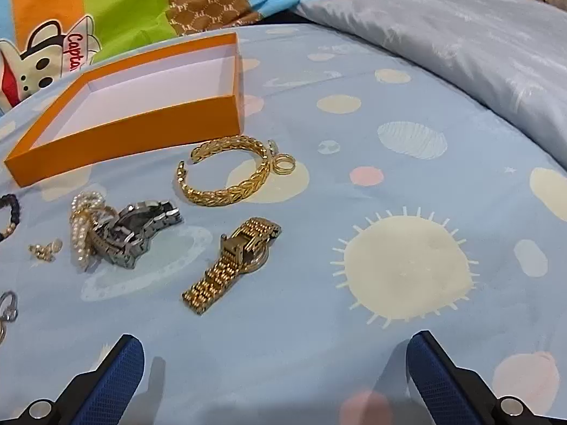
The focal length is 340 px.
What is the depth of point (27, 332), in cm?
14.3
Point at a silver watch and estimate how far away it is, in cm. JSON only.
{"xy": [137, 228], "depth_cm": 16.9}
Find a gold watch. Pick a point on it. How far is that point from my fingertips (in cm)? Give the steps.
Where the fingertips would meet: pixel (280, 339), depth ≈ 12.9 cm
Gold watch: pixel (232, 255), depth ≈ 15.1 cm
Forward = object depth − fingertip depth = 15.1 − 12.9 = 2.2 cm
Right of the fingertips ≈ -2.2 cm
Down from the fingertips ≈ -3.3 cm
Distance = √(forward² + right² + down²) = √(2.2² + (-2.2)² + (-3.3)²) = 4.5 cm
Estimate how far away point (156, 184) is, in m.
0.205
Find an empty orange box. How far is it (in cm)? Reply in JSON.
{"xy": [134, 129], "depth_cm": 21.6}
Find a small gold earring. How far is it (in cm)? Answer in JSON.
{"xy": [44, 251], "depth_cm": 17.9}
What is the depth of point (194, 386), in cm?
12.3
